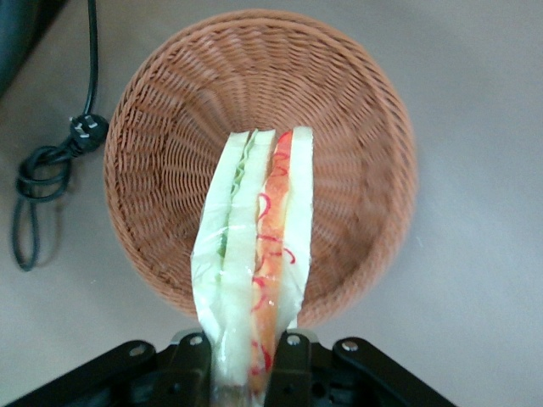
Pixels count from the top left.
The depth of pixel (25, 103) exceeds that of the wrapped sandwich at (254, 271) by 27.5 cm.
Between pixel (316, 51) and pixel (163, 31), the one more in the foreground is pixel (316, 51).
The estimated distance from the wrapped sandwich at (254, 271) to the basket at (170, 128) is 27.0 cm.
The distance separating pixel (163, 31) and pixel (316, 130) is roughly 20.7 cm.
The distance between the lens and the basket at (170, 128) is 35.4 cm.
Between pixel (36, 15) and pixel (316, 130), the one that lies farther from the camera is pixel (36, 15).
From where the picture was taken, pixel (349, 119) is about 31.2 cm away.
